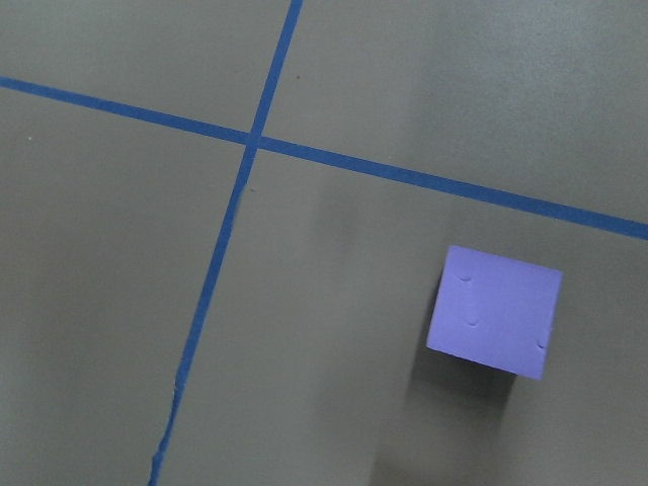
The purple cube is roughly 61 mm across.
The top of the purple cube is 61 mm above the table.
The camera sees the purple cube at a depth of 259 mm.
